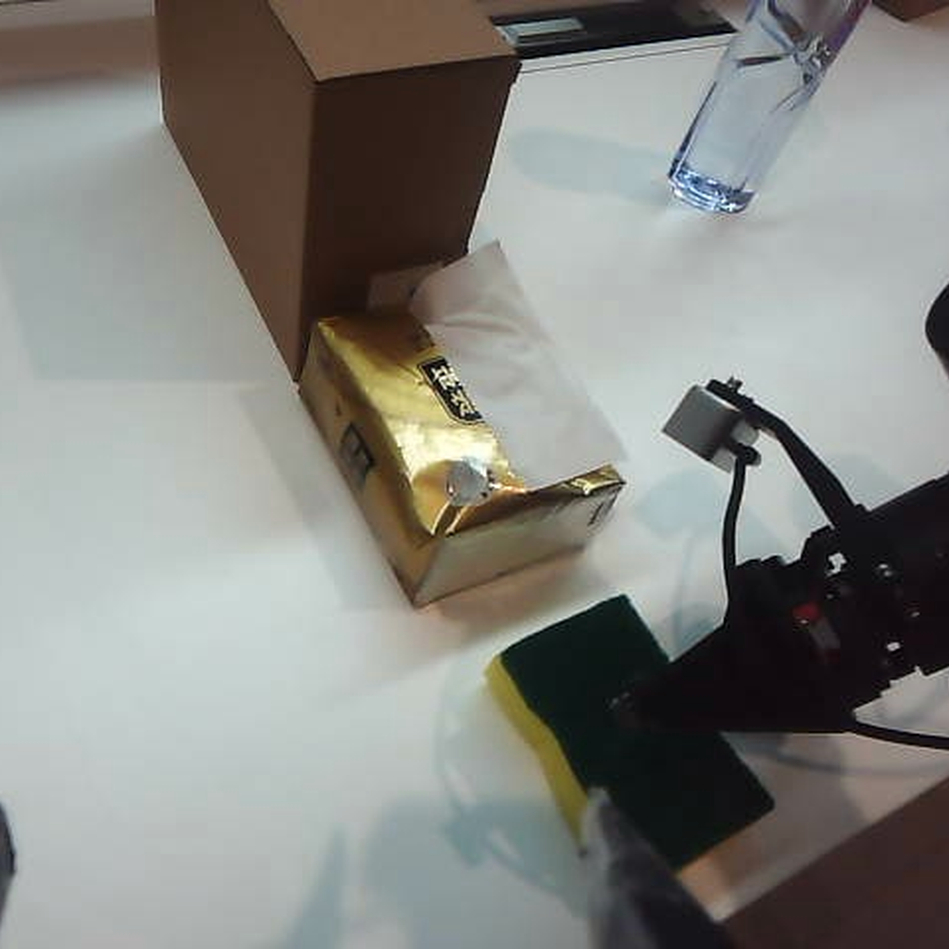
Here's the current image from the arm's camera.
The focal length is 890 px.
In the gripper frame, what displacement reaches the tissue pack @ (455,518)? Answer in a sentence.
Go 1.5 inches to the right, 4.6 inches down and 10.0 inches forward.
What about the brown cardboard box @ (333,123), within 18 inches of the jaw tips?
Yes
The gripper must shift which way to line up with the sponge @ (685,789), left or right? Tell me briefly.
Confirmed: right.
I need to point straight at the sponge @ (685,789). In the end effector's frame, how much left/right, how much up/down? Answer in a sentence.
The in-plane displacement from the gripper axis to the sponge @ (685,789) amounts to 4.9 inches to the right and 7.8 inches down.
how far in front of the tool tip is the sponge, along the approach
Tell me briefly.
7.3 inches along the approach axis.
